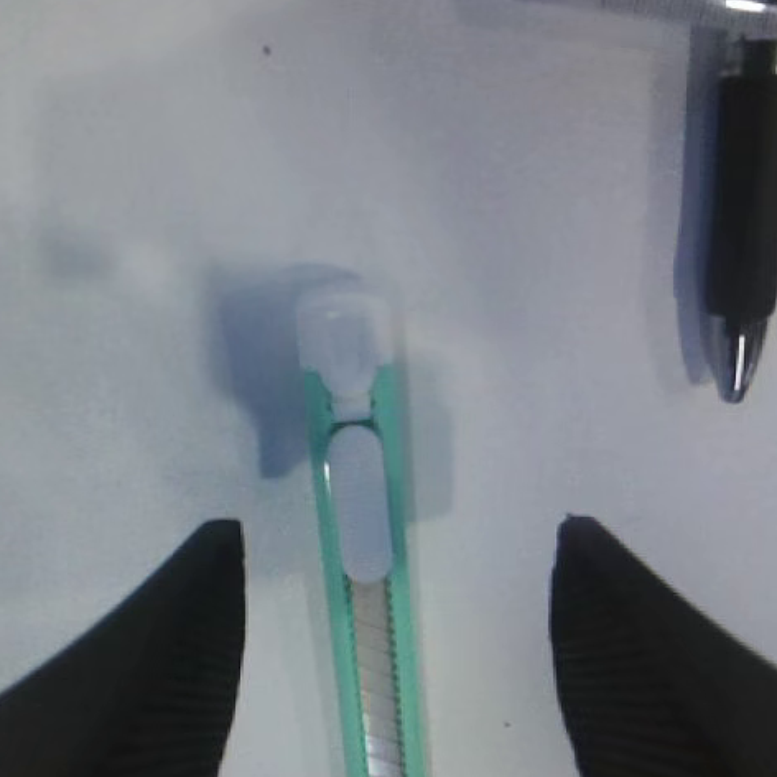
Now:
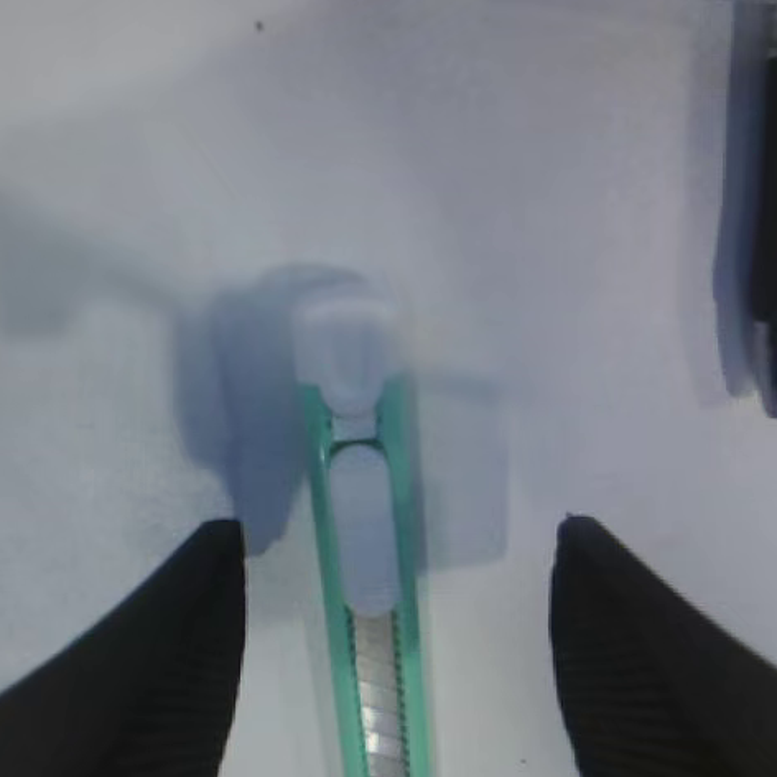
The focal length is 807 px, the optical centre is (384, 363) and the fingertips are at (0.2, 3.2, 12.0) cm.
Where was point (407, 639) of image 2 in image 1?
[399, 606]
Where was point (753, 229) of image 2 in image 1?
[708, 233]
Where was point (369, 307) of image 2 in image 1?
[364, 300]
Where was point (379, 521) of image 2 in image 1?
[373, 495]
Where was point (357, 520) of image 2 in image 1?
[353, 494]
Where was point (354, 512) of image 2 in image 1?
[351, 487]
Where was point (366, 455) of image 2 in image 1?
[361, 435]
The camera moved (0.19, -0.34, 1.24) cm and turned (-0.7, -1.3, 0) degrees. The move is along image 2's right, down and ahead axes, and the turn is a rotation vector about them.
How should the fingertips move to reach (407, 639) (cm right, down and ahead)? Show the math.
In image 1: (399, 606)
Lens distortion: small
With the camera's turn undone = (399, 606) rotated by (0.7, 1.3, 0) degrees = (417, 595)
Disparity in y = 595 - 639 = -44 px
Pixels from centre = 595 - 363 = 232 px
Depth = (focal length · move down - pixels from centre · move ahead) / disparity = (807 · (-0.34) - 232 · 1.24) / (-44) = (-274.38 - 287.68) / (-44) = -562.06 / (-44) = 12.8 cm
Right of the camera = (x - centre x) · depth / focal length = (407 - 384) · 12.8 / 807 = 0.4 cm
Down from the camera = (y - centre y) · depth / focal length = (639 - 363) · 12.8 / 807 = 4.4 cm
From the fingertips = (right, down, depth) - fingertips = (0.4, 4.4, 12.8) - (0.2, 3.2, 12.0) = (0.2, 1.2, 0.8) cm
Between the fingers? maybe
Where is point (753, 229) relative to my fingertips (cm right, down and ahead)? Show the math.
In image 1: (708, 233)
Lens distortion: small
With the camera's turn undone = (708, 233) rotated by (0.7, 1.3, 0) degrees = (730, 222)
Disparity in x = 730 - 753 = -23 px
Pixels from centre = 730 - 384 = 346 px
Depth = (focal length · move right - pixels from centre · move ahead) / disparity = (807 · 0.19 - 346 · 1.24) / (-23) = (153.33 - 429.04) / (-23) = -275.71 / (-23) = 12.0 cm
Right of the camera = (x - centre x) · depth / focal length = (753 - 384) · 12.0 / 807 = 5.5 cm
Down from the camera = (y - centre y) · depth / focal length = (229 - 363) · 12.0 / 807 = -2.0 cm
From the fingertips = (right, down, depth) - fingertips = (5.5, -2.0, 12.0) - (0.2, 3.2, 12.0) = (5.3, -5.2, 0.0) cm
Between the fingers? no
